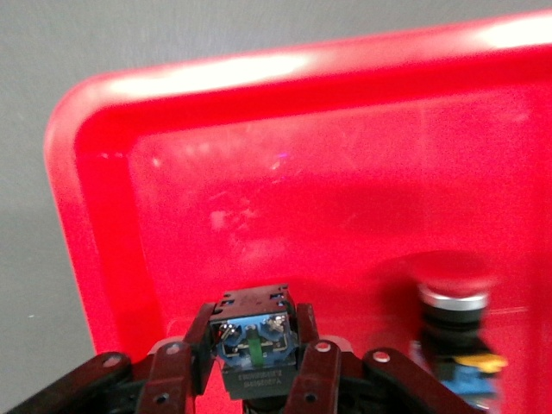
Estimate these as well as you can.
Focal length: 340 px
**depth of the red-capped button @ (454, 319)
I need it in inches. Spell it out.**
Six inches.

**How far back from the lens is the tray floor @ (259, 172) in inches? Spell it out.**
Seven inches.

**Could you check if point (469, 228) is closer to the camera than 4 inches?**
No.

**Say whether point (156, 17) sits closer to the lens than point (15, 246) does.**
Yes.

**Depth reading at point (324, 206) in inches? Spell it out.**
Seven inches.

**Depth of point (492, 132) from the viewer in inches? Spell it out.**
Six inches.

**Tell me if point (208, 235) is nearer to the camera than 16 inches.**
Yes.

**Compute the depth of point (298, 78) in camera coordinates. I need it in inches. Spell it out.**
Five inches.

